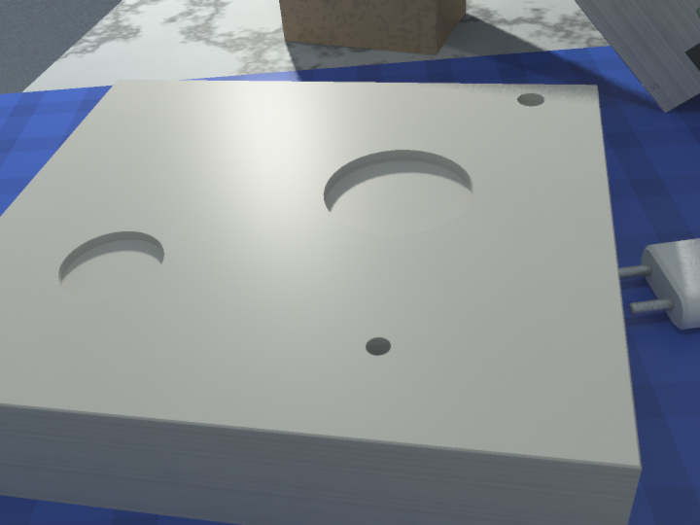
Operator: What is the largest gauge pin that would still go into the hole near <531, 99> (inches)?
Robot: 0.4 inches
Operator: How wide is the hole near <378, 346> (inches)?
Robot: 0.3 inches
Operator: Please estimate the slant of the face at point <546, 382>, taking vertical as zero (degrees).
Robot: 90 degrees
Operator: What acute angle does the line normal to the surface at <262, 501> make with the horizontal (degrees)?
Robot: 0 degrees
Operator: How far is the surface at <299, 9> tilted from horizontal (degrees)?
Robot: 90 degrees
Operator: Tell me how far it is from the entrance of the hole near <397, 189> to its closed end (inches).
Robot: 0.2 inches
